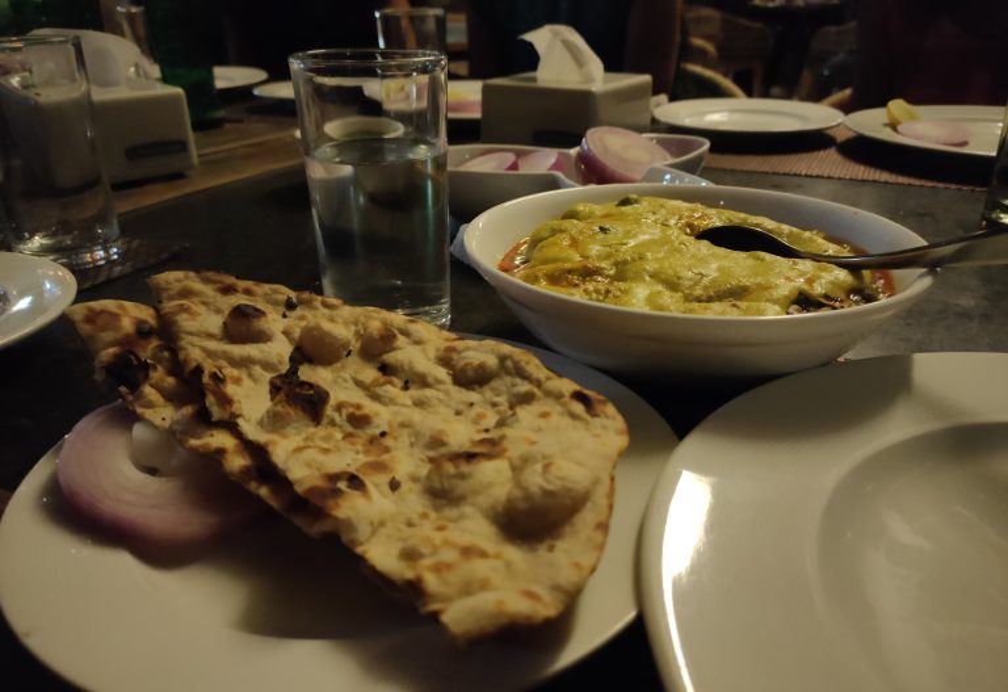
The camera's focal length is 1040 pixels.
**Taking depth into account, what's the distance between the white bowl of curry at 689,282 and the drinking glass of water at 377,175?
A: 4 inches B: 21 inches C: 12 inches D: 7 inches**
D: 7 inches

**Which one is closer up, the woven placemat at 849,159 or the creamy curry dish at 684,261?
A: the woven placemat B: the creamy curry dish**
B: the creamy curry dish

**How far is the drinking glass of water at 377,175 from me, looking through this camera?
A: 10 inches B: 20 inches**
B: 20 inches

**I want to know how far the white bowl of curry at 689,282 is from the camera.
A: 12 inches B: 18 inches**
B: 18 inches

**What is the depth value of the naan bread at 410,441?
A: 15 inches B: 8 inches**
A: 15 inches

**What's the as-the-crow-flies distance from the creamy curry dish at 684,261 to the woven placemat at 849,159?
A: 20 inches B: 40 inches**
A: 20 inches

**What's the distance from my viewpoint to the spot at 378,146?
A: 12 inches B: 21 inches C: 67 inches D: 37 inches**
B: 21 inches

